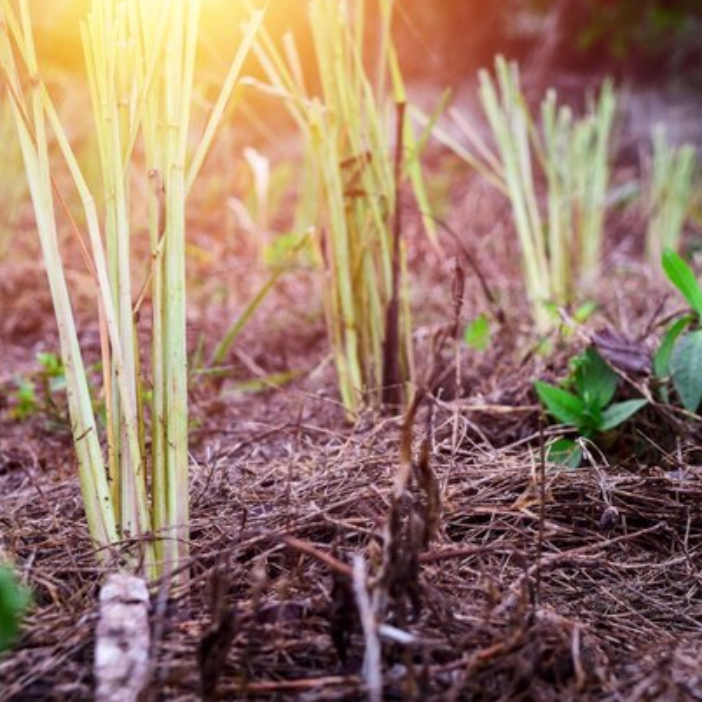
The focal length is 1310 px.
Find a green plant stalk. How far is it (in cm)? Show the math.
Location: (667, 194)
Opposite edges: (660, 268), (664, 130)
Size in the image = sqrt((664 - 660)**2 + (268 - 130)**2) = 138 px
True size ~ 29.4 cm
Distance = focal length * true size / size in the image = 1310 * 29.4 / 138 = 279.1 cm
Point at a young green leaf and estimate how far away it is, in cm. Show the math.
Location: (694, 367)
Opposite edges: (687, 409), (697, 330)
Size in the image = sqrt((697 - 687)**2 + (409 - 330)**2) = 80 px
True size ~ 7.8 cm
Distance = focal length * true size / size in the image = 1310 * 7.8 / 80 = 127.7 cm
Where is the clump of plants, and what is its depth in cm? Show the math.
Location: (561, 173)
Opposite edges: (516, 65), (578, 299)
Size in the image = sqrt((578 - 516)**2 + (299 - 65)**2) = 242 px
True size ~ 40.2 cm
Distance = focal length * true size / size in the image = 1310 * 40.2 / 242 = 217.6 cm
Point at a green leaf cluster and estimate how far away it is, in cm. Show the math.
Location: (585, 404)
Opposite edges: (559, 463), (605, 360)
Size in the image = sqrt((605 - 559)**2 + (463 - 360)**2) = 113 px
True size ~ 11.0 cm
Distance = focal length * true size / size in the image = 1310 * 11.0 / 113 = 127.5 cm
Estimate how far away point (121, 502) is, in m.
1.02
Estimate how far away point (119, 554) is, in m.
1.00
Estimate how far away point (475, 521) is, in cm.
111.1
